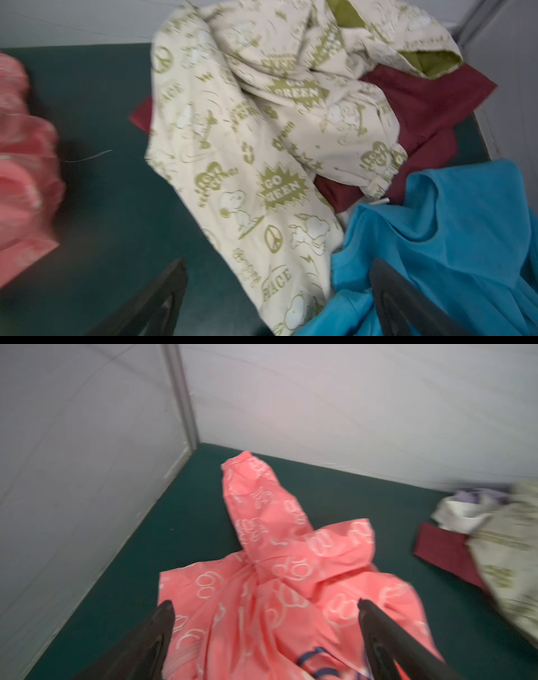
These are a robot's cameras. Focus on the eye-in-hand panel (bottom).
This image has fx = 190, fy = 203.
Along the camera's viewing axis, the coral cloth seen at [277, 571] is 9.4 inches out.
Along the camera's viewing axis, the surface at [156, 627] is 3.2 inches out.
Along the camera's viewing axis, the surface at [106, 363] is 10.7 inches out.
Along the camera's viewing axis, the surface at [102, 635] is 10.2 inches out.
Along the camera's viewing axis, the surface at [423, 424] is 14.6 inches out.
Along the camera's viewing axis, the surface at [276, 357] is 13.3 inches out.
